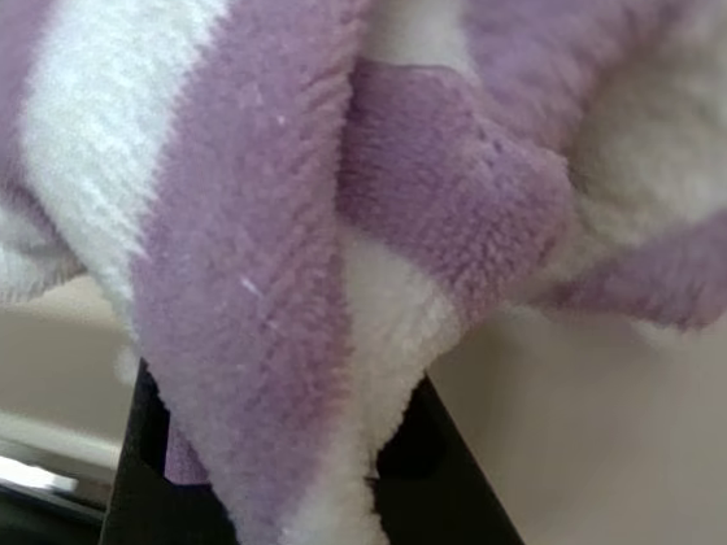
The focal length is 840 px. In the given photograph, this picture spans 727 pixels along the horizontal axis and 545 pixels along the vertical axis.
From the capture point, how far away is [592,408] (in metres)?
0.439

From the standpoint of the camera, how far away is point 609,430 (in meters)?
0.438

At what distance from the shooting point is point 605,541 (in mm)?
441

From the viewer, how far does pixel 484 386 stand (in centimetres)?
44.6

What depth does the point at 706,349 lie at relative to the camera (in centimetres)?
42.9

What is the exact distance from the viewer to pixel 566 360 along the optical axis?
1.441ft

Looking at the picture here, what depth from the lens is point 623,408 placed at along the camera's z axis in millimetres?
436

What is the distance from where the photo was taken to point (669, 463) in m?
0.434

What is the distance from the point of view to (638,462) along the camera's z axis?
0.437 metres
